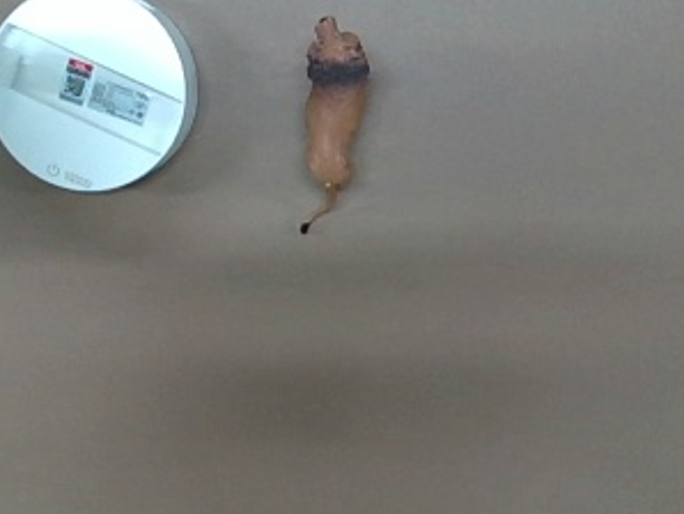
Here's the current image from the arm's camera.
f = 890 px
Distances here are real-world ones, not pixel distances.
The spot at (288,106) lies at a distance from the spot at (653,42) of about 9in.
The spot at (549,30) lies at a distance from the spot at (242,92) of about 7in.
The spot at (262,294) lies at a distance from the spot at (471,478) of about 7in.
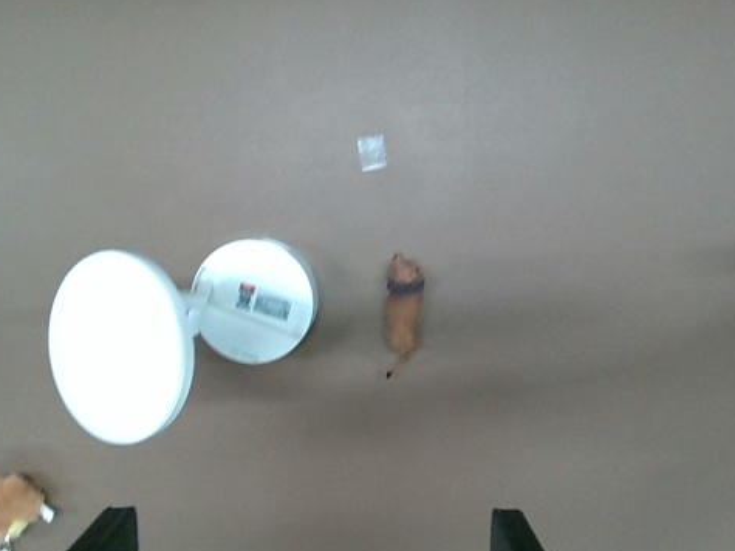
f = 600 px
The spot at (375,547) lies at a distance from the spot at (639,149) of about 19in.
The spot at (474,50) lies at a distance from the spot at (690,169) of about 9in.
The spot at (610,44) lies at a distance from the spot at (652,508) of about 18in.
